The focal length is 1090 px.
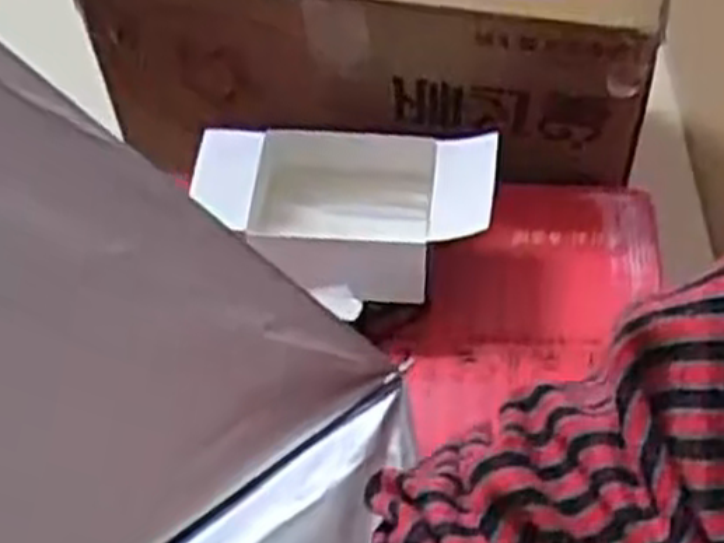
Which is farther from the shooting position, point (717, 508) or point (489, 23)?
point (489, 23)

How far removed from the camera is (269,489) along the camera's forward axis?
1.309 feet

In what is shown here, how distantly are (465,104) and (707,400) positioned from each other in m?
0.563

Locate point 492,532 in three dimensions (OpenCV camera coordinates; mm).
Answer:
(36, 72, 293)

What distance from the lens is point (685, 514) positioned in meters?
0.272

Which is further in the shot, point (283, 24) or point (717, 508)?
point (283, 24)

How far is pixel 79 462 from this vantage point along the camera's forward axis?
39.2 cm

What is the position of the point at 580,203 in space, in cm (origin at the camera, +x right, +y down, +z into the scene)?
(17.4, -5.3, 85.9)

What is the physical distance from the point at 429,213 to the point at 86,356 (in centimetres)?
46.5

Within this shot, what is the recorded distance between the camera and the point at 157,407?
1.293ft

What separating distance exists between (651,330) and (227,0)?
1.802ft

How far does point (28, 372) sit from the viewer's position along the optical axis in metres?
0.382

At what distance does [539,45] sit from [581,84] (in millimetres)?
42

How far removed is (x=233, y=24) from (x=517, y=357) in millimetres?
308

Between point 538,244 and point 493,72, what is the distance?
137 mm

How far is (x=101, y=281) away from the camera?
38.0 cm

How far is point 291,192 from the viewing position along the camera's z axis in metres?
0.803

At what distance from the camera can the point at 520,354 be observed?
77.1 cm

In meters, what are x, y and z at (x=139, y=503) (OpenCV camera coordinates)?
(-0.081, 0.085, 0.397)

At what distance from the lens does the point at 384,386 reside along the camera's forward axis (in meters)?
0.407
